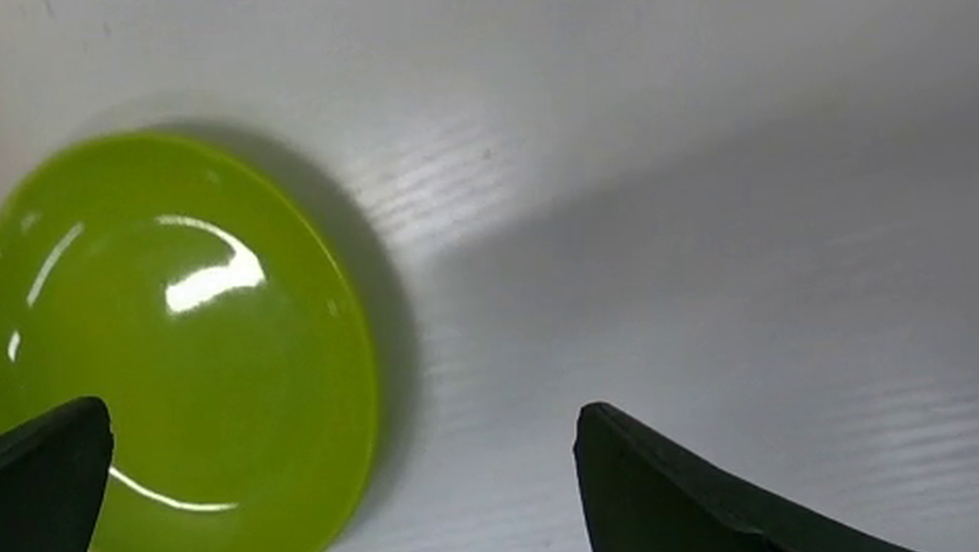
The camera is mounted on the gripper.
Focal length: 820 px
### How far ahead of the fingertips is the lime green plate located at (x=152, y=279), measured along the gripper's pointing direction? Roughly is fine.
roughly 4 inches

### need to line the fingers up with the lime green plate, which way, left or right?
left

